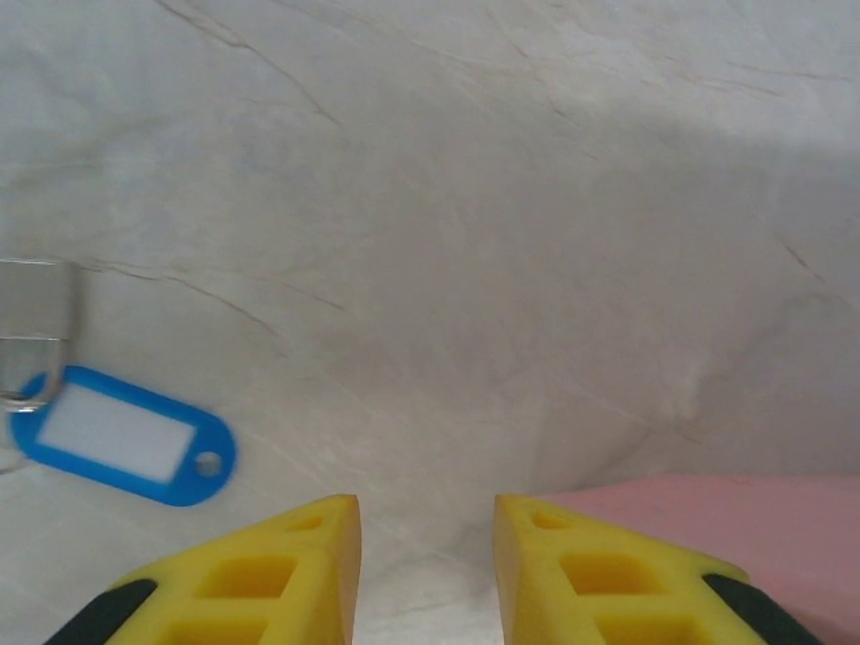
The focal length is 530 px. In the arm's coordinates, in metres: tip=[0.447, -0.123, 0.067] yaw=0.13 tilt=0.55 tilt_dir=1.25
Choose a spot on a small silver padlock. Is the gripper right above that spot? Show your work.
Small silver padlock: pixel (36, 288)
Spot straight below the gripper: (381, 468)
Error right in the picture ≈ -0.077 m
Error up in the picture ≈ 0.045 m
Picture right, in the arm's axes = (cos(yaw), sin(yaw)) = (cos(0.13), sin(0.13)) = (0.992, 0.130)
Picture up, in the arm's axes = (-sin(yaw), cos(yaw)) = (-0.130, 0.992)
Move = error right × picture right + error up × picture up = -0.077 × (0.992, 0.130) + 0.045 × (-0.130, 0.992) = (-0.082, 0.035) m
Goal = tip + move = (0.447, -0.123) + (-0.082, 0.035) = (0.365, -0.088) m
Distance to move = √((-0.082)² + 0.035²) = 0.089 m
Lined up (within 0.02 m)? 0.089 ≥ 0.02, so no
